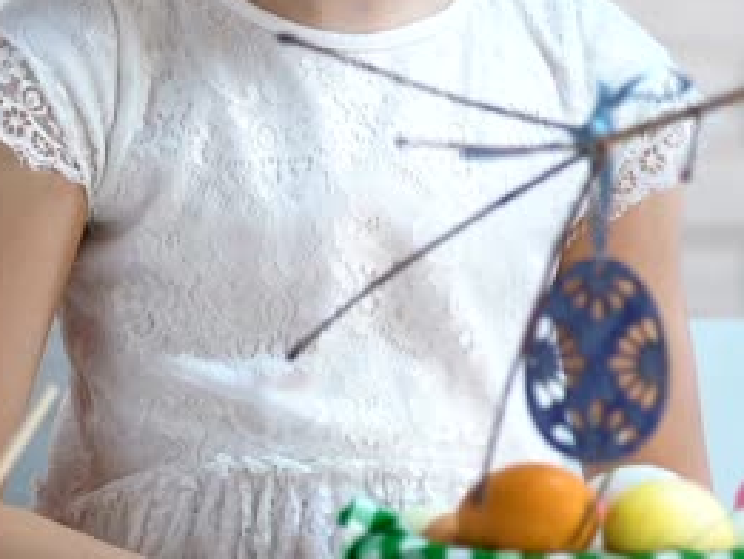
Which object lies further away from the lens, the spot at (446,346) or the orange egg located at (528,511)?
the spot at (446,346)
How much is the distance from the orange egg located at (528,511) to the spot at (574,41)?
0.86 m
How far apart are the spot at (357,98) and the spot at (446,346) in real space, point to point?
0.15 m
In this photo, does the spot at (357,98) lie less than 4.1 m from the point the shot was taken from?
yes
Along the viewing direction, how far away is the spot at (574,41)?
2.35 m
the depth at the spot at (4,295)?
2.10 m
